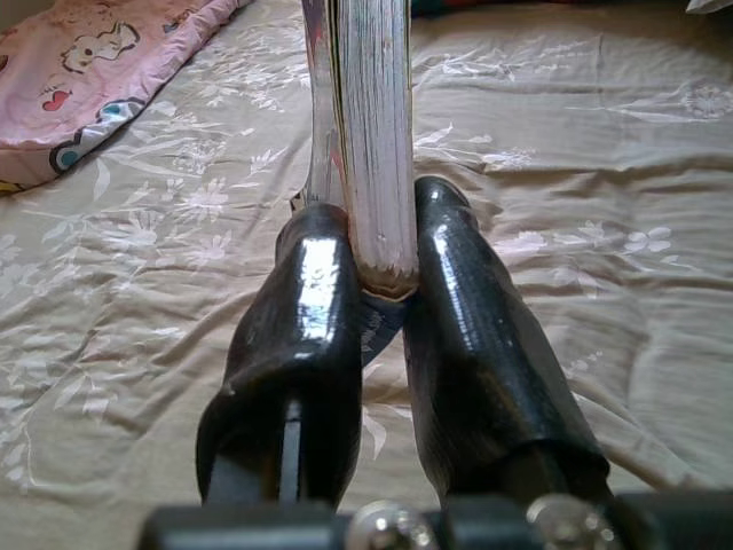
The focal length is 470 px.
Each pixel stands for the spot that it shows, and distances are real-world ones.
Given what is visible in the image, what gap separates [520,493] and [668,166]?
1.930 feet

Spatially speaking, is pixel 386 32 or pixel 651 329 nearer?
pixel 386 32

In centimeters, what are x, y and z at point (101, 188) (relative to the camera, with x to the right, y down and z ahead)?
(-40.1, -13.0, 70.3)

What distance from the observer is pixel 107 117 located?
779mm

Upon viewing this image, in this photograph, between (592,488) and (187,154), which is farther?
(187,154)

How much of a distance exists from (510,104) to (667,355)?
412 millimetres

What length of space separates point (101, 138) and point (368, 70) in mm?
843

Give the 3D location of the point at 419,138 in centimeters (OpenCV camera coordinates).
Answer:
(8.2, -19.0, 64.4)

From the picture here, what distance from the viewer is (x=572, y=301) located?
439 mm

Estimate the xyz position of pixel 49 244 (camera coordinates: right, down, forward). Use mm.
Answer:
(-432, -40, 633)

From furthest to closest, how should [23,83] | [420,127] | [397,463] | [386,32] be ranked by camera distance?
[23,83] > [420,127] > [397,463] > [386,32]

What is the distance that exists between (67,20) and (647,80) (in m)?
1.296

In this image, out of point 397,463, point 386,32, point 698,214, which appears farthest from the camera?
point 698,214

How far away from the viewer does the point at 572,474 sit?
69 millimetres

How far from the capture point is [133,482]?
15.70 inches

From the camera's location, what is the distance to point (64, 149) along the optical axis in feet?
2.368

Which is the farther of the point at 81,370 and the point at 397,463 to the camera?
the point at 81,370

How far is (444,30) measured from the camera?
830 millimetres

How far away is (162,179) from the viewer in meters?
0.693

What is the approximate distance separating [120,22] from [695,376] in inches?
51.01

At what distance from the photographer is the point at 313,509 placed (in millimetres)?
52

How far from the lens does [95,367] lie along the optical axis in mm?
486

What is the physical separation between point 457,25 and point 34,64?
2.923ft
